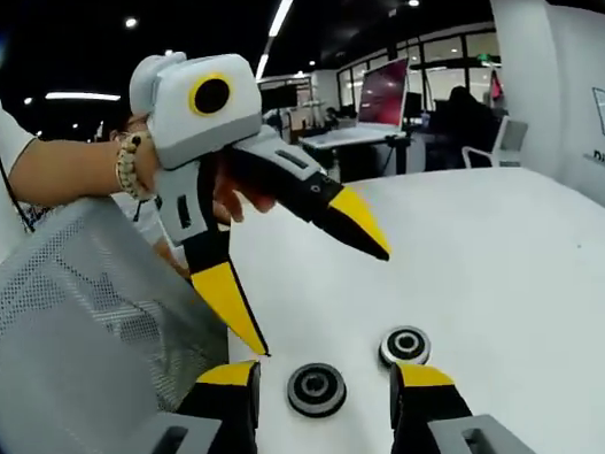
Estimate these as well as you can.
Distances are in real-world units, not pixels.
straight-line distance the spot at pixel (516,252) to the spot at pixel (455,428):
13.0 inches
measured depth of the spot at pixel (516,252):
9.6 inches
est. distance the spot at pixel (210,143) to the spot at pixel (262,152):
1.4 inches
